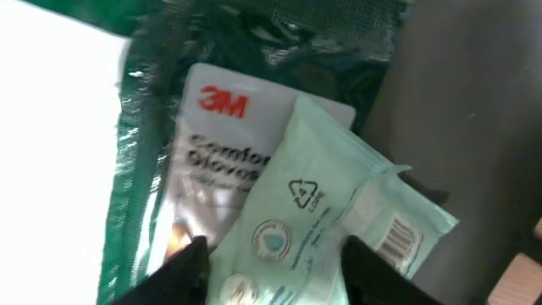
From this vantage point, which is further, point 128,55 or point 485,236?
point 485,236

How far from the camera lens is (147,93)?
0.093 metres

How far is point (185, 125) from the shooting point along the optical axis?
3.71 inches

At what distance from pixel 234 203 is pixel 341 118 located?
0.051m

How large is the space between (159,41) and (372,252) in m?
0.093

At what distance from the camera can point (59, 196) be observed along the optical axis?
0.101 metres

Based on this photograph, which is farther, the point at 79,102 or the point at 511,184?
the point at 511,184

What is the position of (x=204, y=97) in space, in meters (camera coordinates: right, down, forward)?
(-0.023, -0.019, 0.092)

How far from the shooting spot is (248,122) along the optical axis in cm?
9.7

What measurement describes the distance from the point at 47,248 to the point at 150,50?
87 mm

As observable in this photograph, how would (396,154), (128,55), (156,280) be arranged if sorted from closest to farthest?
(156,280) < (128,55) < (396,154)

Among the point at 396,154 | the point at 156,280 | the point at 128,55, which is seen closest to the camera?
the point at 156,280

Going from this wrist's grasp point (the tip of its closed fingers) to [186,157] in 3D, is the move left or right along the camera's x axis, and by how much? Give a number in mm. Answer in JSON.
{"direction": "left", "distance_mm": 29}

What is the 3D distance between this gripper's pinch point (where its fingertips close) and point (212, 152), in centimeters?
4.0

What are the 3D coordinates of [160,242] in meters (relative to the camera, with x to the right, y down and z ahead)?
(-0.043, 0.034, 0.104)

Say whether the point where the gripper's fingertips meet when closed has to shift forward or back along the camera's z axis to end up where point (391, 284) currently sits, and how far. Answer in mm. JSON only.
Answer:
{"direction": "back", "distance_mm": 33}

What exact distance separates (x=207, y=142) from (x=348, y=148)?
0.162 ft

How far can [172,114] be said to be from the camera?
0.094 metres

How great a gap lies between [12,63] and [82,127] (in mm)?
28

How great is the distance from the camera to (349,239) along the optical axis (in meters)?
0.090

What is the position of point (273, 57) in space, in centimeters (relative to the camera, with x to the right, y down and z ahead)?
(0.0, -3.3, 9.5)

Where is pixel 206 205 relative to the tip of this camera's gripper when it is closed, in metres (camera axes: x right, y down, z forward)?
(-0.024, -0.014, 0.006)

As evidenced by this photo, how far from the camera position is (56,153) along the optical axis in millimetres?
97

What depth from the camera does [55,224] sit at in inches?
4.09

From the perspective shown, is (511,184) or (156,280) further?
(511,184)

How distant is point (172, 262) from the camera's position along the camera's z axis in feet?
0.239

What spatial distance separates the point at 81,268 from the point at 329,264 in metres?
0.098
